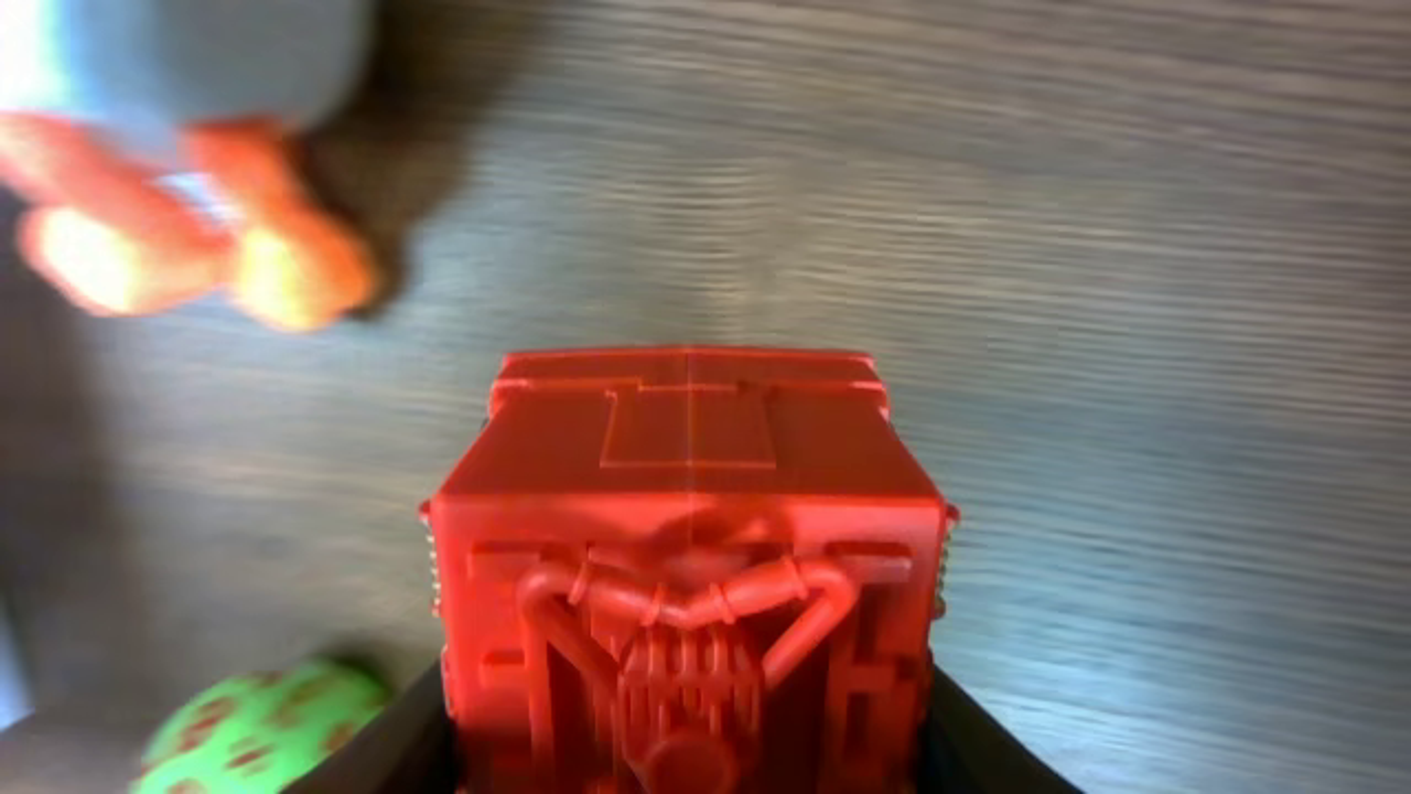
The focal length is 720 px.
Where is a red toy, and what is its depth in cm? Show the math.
Location: (693, 519)
Opposite edges: (437, 570), (940, 570)
Size in the image = 940 - 437 = 503 px
Physical size ≈ 4.5 cm
Depth = focal length * physical size / size in the image = 720 * 4.5 / 503 = 6.4 cm
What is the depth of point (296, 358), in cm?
19.2
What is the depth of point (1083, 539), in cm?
17.6
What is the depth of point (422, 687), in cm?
7.2
